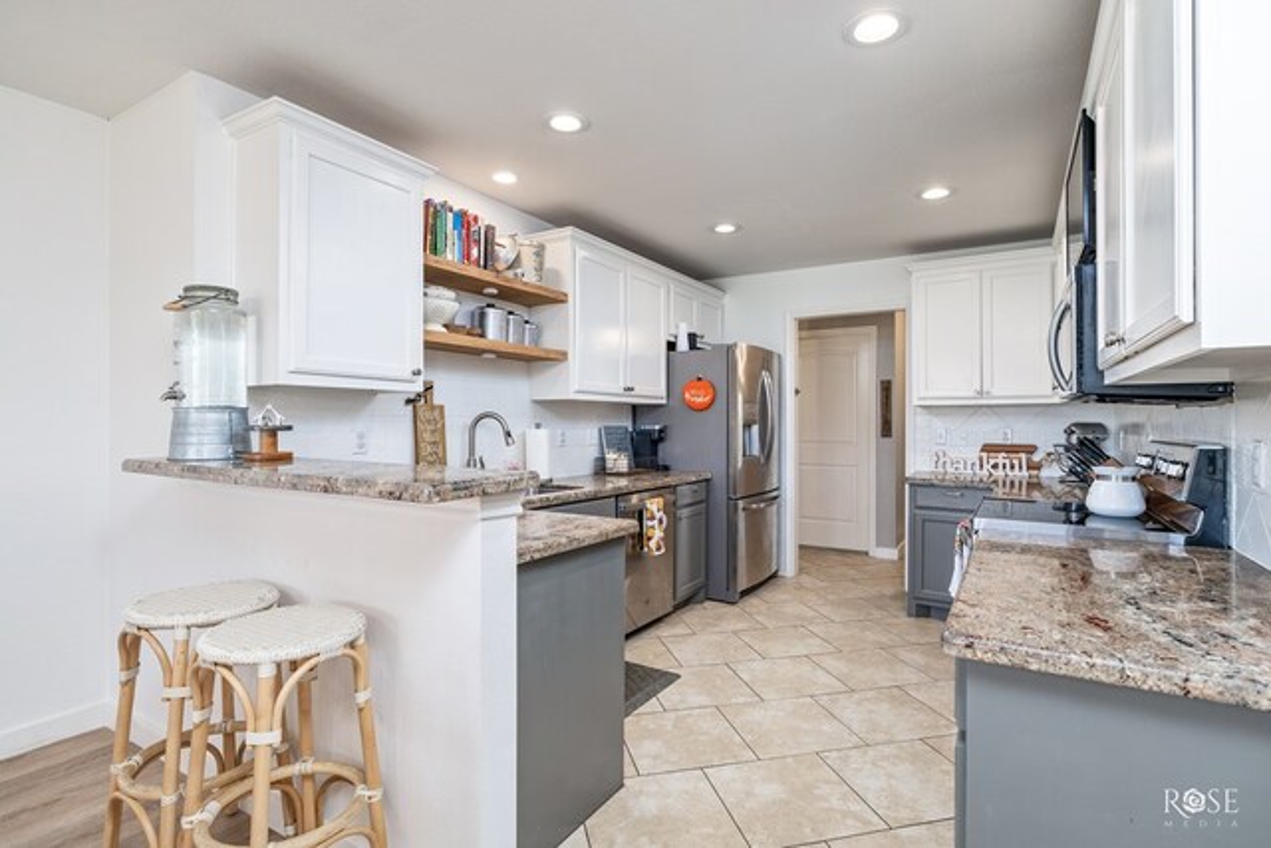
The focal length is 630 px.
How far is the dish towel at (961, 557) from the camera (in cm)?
245.4
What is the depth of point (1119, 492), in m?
2.25
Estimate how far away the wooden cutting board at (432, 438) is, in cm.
296.9
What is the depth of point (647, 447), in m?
4.50
